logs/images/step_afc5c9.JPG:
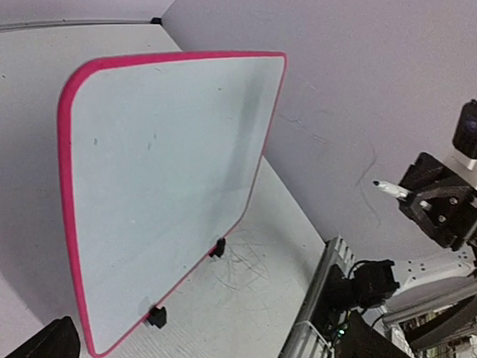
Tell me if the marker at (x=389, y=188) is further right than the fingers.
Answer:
yes
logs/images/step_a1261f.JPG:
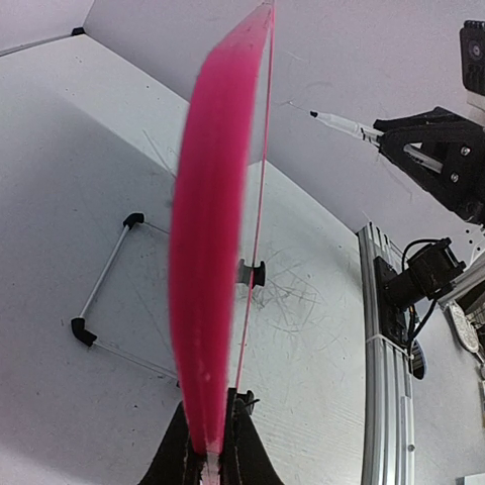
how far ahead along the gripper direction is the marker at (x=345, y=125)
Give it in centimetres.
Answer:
Looks like 15.4 centimetres.
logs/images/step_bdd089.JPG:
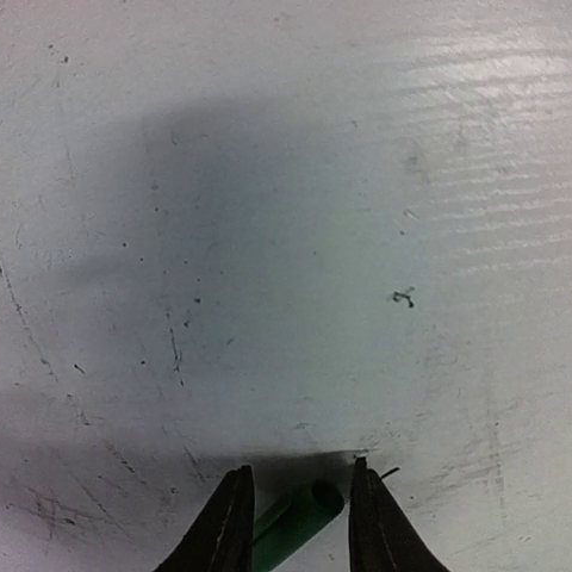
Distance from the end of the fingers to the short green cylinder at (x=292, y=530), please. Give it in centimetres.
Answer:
roughly 1.5 centimetres
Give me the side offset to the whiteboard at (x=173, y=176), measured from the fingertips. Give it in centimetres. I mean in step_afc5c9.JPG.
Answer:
3.2 centimetres to the left or so.
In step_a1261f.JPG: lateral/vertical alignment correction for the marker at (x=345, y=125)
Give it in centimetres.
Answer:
The move is 8.5 centimetres to the right and 6.4 centimetres up.
